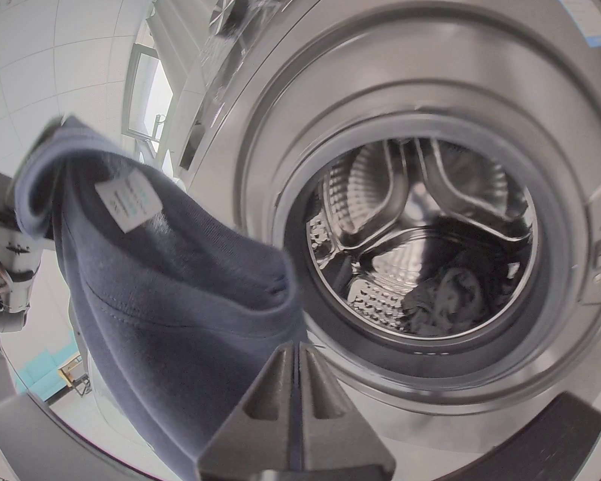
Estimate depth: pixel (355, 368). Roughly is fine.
Roughly 28 cm.

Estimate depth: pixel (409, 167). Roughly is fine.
Roughly 35 cm.

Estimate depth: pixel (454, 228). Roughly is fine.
Roughly 35 cm.

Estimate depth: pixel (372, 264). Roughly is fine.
Roughly 53 cm.

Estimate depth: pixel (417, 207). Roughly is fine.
Roughly 37 cm.

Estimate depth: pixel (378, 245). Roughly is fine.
Roughly 49 cm.

